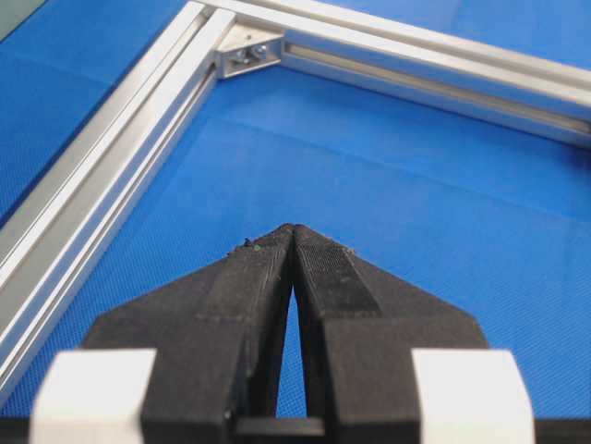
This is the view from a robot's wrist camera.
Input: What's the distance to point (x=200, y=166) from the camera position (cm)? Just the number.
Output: 29.5
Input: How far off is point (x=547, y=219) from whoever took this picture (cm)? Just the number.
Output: 28.9
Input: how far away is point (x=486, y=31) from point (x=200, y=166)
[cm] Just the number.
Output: 21.7
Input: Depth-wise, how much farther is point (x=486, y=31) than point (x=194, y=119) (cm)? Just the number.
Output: 6.8
